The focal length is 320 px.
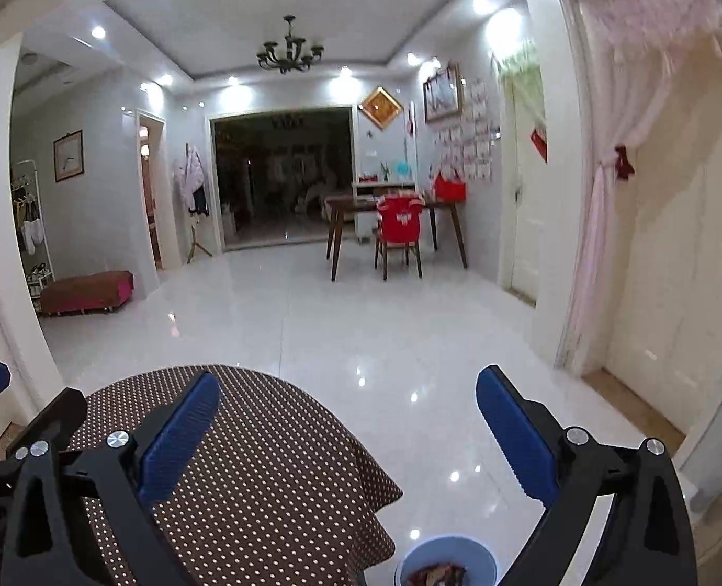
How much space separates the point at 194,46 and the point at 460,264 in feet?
12.98

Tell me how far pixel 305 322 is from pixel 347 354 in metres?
0.55

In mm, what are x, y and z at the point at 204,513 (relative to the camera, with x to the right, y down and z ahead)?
(-180, 264, 282)

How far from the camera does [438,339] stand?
209.1 centimetres

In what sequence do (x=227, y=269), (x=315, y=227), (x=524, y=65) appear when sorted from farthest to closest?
(x=315, y=227) → (x=227, y=269) → (x=524, y=65)

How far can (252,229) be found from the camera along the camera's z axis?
17.306 ft

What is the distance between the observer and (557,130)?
1320 millimetres

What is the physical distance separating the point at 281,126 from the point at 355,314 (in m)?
3.97

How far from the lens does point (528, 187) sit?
7.841 feet

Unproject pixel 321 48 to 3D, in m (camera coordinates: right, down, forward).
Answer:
(-0.358, -2.374, 2.469)

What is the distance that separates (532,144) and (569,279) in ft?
4.53

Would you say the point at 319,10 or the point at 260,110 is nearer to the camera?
the point at 319,10

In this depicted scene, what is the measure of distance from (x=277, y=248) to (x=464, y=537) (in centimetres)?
448.6

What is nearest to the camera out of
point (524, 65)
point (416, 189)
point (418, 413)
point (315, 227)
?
point (418, 413)

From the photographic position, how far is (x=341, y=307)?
263.5 centimetres

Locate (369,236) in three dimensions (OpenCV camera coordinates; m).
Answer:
(0.121, -0.824, 4.673)

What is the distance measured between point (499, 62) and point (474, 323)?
7.325ft

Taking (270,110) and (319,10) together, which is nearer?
(319,10)

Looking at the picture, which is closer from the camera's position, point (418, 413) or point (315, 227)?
point (418, 413)

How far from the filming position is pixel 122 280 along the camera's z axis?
262.4cm

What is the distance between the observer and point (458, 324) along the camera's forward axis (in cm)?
227.2

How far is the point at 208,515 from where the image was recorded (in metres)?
0.28

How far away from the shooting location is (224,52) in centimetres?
277.6
